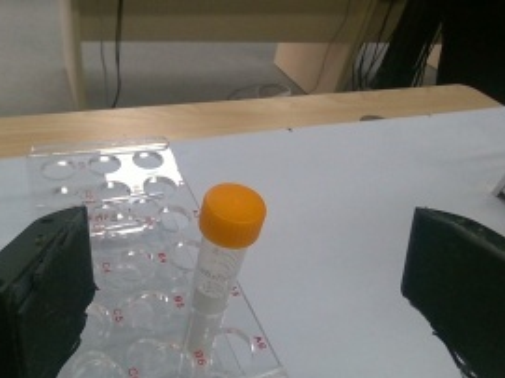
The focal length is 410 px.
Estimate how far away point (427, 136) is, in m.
0.44
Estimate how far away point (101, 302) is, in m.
0.16
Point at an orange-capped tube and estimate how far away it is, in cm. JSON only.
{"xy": [224, 263], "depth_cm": 13.9}
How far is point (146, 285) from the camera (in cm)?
16.4
